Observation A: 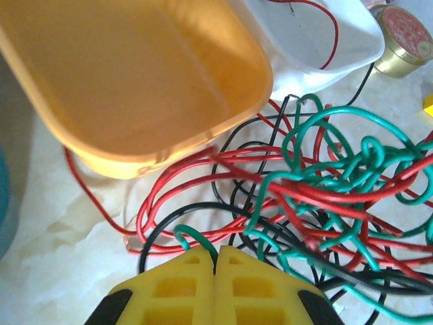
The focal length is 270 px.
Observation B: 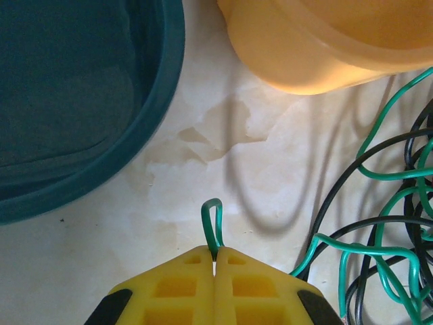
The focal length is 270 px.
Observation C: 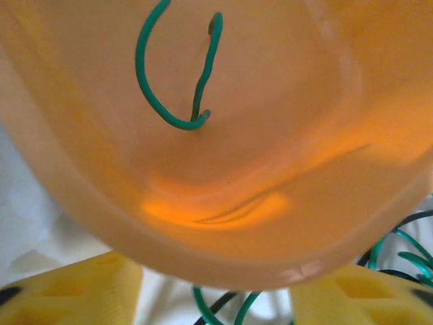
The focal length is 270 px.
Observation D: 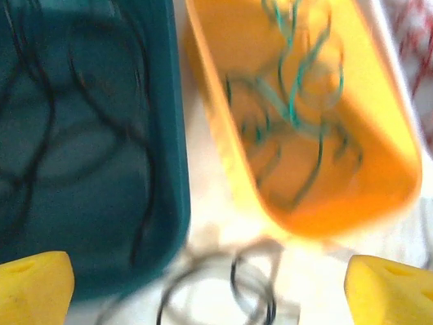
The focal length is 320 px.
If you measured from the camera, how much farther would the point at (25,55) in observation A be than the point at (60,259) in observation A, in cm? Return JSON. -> {"answer_cm": 3.4}
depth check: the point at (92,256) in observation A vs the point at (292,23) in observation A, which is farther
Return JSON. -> {"answer": "point at (292,23) in observation A"}
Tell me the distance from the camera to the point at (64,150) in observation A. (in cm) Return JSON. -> {"answer_cm": 19.6}
